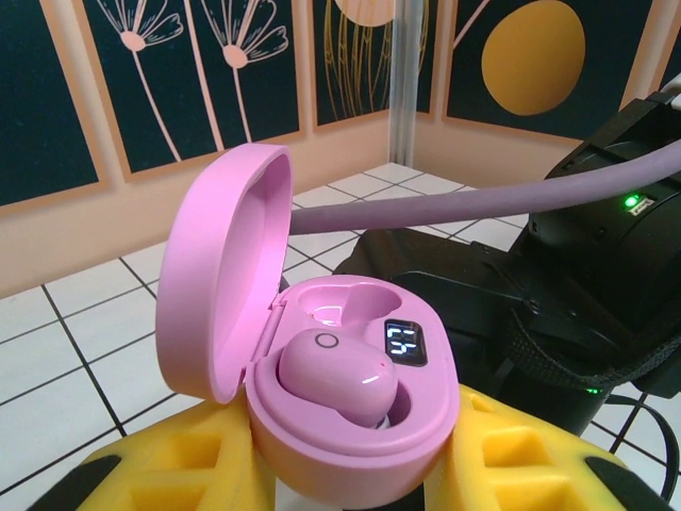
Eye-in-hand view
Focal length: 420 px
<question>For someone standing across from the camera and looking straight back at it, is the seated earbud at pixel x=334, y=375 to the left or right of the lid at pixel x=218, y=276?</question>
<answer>Left.</answer>
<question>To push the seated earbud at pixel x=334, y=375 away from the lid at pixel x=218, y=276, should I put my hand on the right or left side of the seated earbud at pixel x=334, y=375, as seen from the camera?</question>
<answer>Left.</answer>
